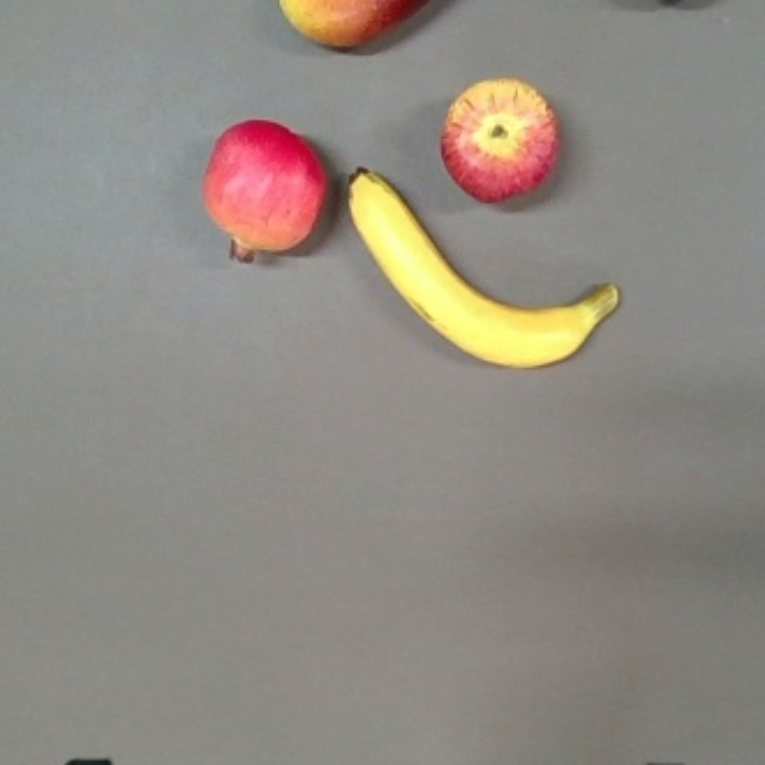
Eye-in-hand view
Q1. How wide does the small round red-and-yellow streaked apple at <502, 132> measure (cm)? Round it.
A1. Approximately 7 cm

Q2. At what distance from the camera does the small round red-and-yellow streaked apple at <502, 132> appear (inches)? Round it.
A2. Approximately 21 in

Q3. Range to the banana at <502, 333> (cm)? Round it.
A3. Approximately 59 cm

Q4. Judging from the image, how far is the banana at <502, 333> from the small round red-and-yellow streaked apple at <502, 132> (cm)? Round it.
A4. Approximately 12 cm

